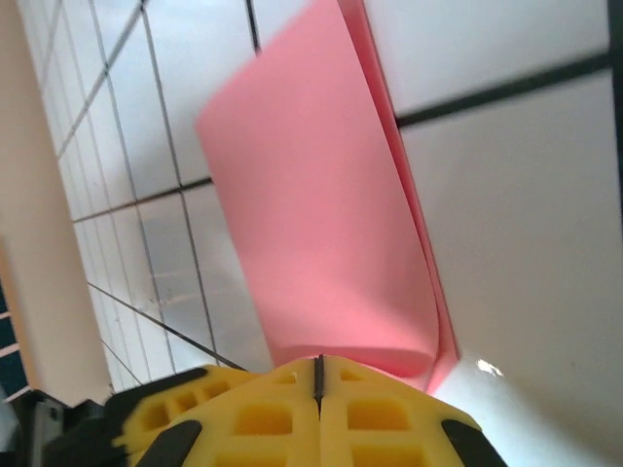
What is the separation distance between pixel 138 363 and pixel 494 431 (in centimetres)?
42.3

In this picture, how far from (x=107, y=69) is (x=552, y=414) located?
327mm

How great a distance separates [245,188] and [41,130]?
63.9 centimetres

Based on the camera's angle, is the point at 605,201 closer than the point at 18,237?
Yes

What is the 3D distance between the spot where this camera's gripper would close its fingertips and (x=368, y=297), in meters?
0.032

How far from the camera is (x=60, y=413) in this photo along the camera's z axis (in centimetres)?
16.5

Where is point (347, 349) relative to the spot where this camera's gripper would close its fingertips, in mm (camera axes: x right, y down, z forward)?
(10, 3, 37)

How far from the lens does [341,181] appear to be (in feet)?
0.377

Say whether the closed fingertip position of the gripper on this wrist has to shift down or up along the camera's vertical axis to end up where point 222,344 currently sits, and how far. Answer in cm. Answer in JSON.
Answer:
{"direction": "down", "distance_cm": 2.7}

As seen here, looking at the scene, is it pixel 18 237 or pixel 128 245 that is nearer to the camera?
pixel 128 245

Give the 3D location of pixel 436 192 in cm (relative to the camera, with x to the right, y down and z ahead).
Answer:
(3.0, -1.1, 9.1)

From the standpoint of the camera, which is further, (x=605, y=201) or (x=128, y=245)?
(x=128, y=245)

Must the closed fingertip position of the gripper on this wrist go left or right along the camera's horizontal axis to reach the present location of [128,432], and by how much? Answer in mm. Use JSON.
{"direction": "left", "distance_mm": 67}

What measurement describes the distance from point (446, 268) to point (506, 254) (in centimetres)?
1.5

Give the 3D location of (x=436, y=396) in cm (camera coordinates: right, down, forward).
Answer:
(3.4, 4.3, 10.4)

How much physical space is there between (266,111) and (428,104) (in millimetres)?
67

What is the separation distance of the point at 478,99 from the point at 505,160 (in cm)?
1.4

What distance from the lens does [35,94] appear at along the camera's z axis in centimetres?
61.7

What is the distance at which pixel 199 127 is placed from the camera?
7.19 inches

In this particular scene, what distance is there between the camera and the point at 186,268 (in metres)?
0.238

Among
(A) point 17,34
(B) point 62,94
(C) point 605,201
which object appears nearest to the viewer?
(C) point 605,201

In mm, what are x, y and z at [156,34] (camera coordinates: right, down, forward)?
(-81, -106, 199)

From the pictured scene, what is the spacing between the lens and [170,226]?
0.244 metres

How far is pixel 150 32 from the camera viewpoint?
0.204m

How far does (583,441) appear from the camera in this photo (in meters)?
0.077

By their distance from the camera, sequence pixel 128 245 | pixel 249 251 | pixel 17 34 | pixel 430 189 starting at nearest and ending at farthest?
pixel 430 189, pixel 249 251, pixel 128 245, pixel 17 34

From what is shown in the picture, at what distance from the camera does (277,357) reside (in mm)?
168
